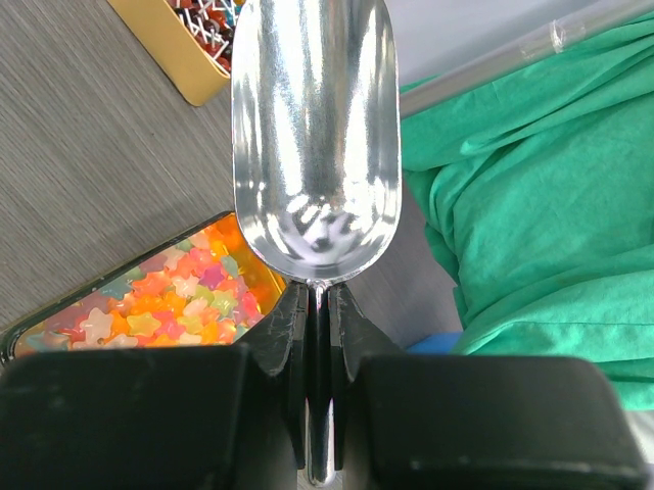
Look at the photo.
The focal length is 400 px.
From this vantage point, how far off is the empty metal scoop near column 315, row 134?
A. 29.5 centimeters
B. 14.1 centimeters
B.
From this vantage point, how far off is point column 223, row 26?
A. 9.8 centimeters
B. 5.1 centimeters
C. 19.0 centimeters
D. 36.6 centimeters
D.
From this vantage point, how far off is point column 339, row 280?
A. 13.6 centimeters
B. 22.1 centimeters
A.
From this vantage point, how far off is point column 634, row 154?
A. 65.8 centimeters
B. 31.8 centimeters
B.
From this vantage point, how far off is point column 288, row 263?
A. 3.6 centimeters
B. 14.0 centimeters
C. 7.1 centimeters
B.
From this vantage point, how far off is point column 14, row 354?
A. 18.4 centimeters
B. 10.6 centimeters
A.
